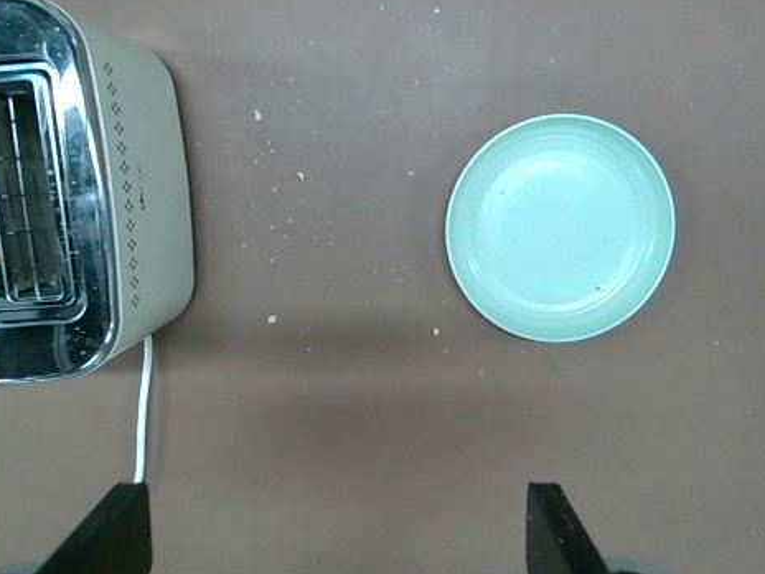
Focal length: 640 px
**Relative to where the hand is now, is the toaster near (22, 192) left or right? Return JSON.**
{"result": "left"}

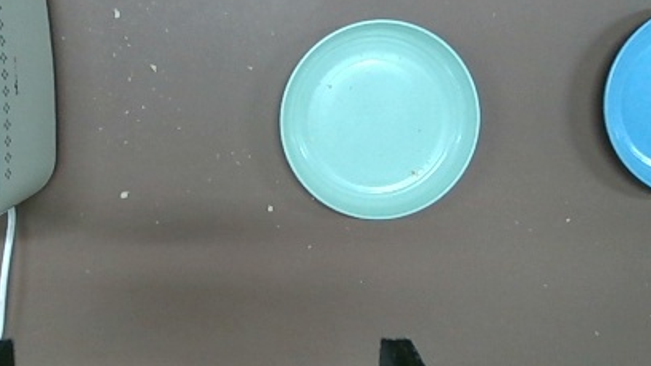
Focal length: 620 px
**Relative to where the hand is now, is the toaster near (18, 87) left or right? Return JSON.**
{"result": "left"}

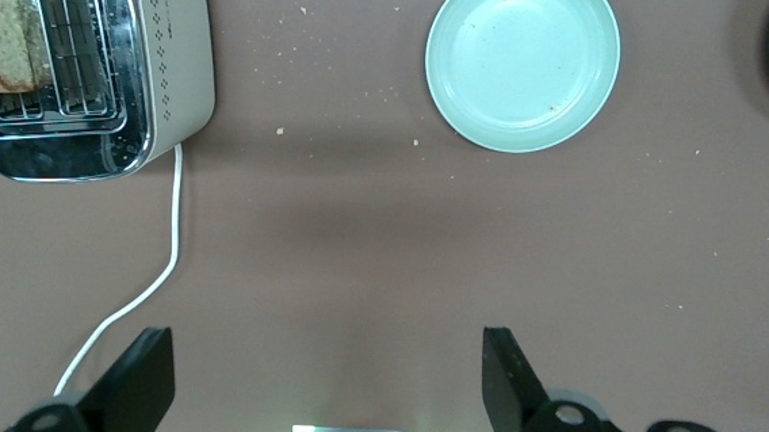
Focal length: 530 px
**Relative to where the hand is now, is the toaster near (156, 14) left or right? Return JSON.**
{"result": "left"}

